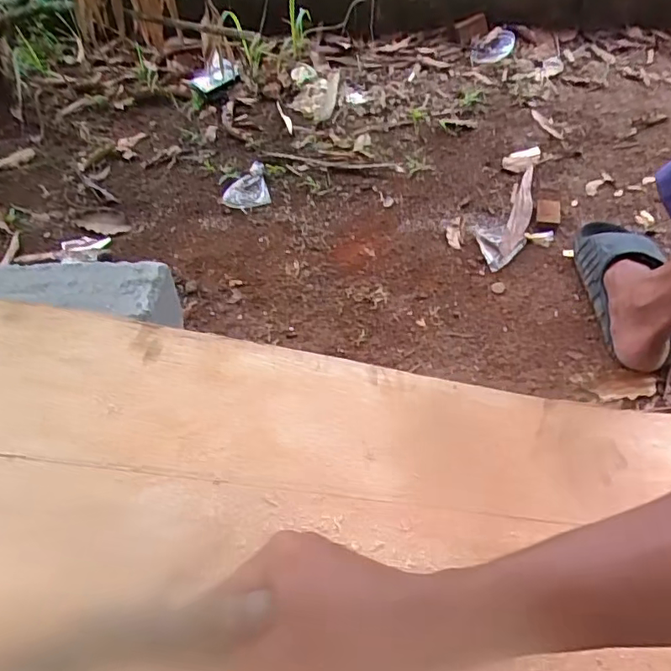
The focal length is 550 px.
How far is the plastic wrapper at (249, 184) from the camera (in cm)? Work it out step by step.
Edge pixels: (255, 161), (254, 208)
Actual size ≈ 8.7 cm
Apparent size = √((255 - 254)² + (208 - 161)²) = 47 px
Depth = focal length × actual size / apparent size = 550 × 8.7 / 47 = 101.8 cm
